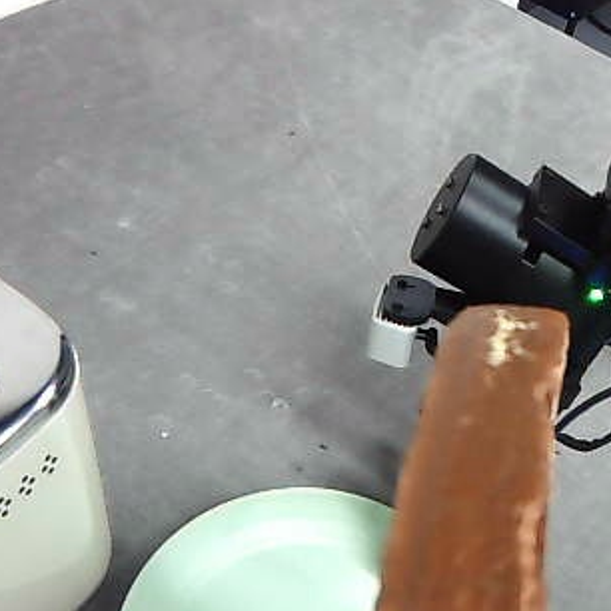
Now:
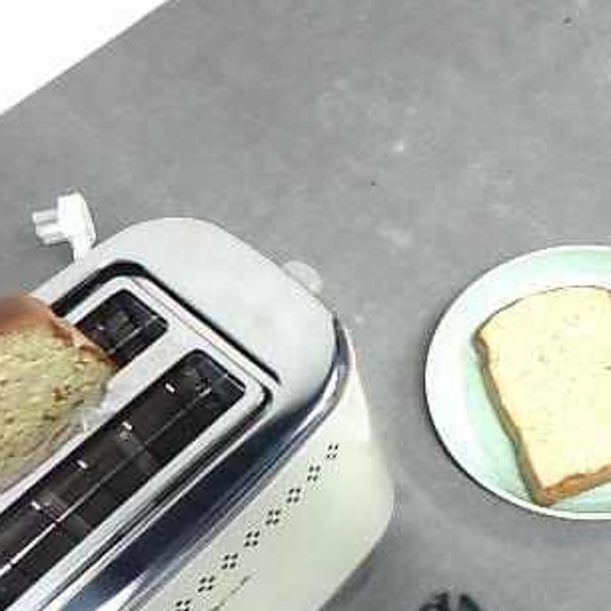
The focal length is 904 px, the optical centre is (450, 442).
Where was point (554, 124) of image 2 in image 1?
[280, 217]
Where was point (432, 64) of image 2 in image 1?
[159, 155]
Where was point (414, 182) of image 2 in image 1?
[139, 256]
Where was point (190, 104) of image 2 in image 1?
out of view
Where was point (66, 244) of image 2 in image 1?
out of view
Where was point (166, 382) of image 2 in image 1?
out of view
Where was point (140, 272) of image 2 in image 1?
out of view
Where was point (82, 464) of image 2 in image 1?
out of view
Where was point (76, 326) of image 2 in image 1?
out of view
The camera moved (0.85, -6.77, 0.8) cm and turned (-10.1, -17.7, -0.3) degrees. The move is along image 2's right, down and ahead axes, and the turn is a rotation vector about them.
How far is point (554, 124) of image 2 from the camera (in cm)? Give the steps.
Match in image 1: (280, 217)
Lens distortion: small
With the camera's turn undone = (280, 217) rotated by (10.1, 17.7, 0.3) degrees = (562, 40)
Disparity in y = 40 - 124 = -84 px
Pixels from centre = 40 - 442 = -402 px
Depth = (focal length * move down - pixels from centre * move ahead) / disparity = (904 * (-6.77) - (-402) * 0.8) / (-84) = (-6120.08 - (-321.6)) / (-84) = -5798.48 / (-84) = 69.0 cm
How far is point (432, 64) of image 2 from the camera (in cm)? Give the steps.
Match in image 1: (159, 155)
Lens distortion: small
With the camera's turn undone = (159, 155) rotated by (10.1, 17.7, 0.3) degrees = (440, -15)
Disparity in y = -15 - 64 = -79 px
Pixels from centre = -15 - 442 = -457 px
Depth = (focal length * move down - pixels from centre * move ahead) / disparity = (904 * (-6.77) - (-457) * 0.8) / (-79) = (-6120.08 - (-365.6)) / (-79) = -5754.48 / (-79) = 72.8 cm
